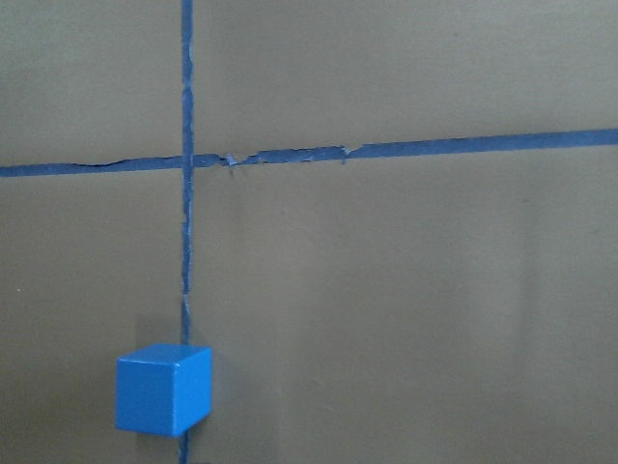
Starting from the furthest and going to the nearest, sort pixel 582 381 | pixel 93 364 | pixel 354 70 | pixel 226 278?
1. pixel 93 364
2. pixel 226 278
3. pixel 354 70
4. pixel 582 381

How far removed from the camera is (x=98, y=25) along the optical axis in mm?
376

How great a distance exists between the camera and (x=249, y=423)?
1.096ft

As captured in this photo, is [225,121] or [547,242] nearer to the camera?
[547,242]

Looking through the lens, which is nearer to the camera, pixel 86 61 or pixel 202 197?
pixel 202 197

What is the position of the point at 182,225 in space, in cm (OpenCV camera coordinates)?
(-10.0, -0.4, 35.2)

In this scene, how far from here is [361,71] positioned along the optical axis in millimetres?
317

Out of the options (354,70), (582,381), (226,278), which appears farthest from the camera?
(226,278)

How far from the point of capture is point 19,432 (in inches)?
15.40

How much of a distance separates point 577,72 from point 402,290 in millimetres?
178

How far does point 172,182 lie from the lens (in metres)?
0.35

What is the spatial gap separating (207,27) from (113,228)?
178 mm

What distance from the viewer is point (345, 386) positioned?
1.037 feet

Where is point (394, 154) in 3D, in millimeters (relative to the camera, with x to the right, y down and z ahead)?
(58, -53, 310)

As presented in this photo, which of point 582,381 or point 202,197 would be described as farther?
point 202,197

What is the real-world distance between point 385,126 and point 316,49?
78mm

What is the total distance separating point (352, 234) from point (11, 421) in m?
0.35

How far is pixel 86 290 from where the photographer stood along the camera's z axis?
0.38 metres

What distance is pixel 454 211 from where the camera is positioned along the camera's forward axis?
299mm

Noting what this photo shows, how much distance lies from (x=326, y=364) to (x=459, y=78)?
0.714ft

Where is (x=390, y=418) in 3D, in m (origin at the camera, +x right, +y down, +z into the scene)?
(0.055, 0.129, 0.308)

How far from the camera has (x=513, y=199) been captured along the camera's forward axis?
0.29 meters

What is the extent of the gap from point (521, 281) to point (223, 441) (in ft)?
0.80
